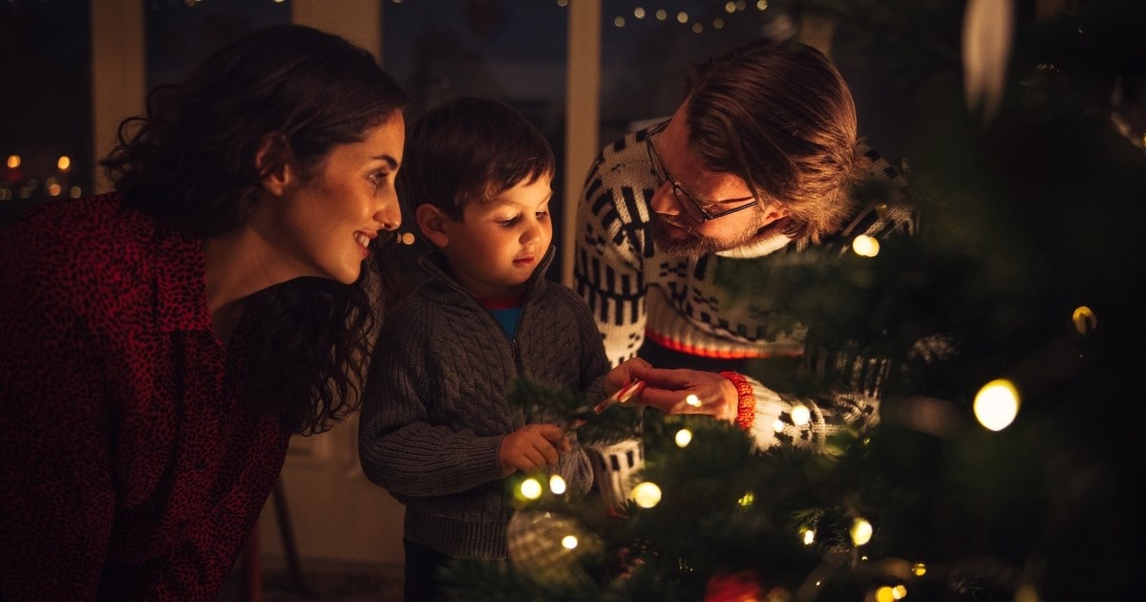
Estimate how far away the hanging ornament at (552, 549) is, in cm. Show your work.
Edges: (507, 544), (599, 545)
True size ~ 8.4 cm
Size in pixels = sqrt((599 - 507)**2 + (545 - 544)**2) = 92 px
Focal length ~ 860 px
Depth = focal length * true size / size in pixels = 860 * 8.4 / 92 = 78.5 cm
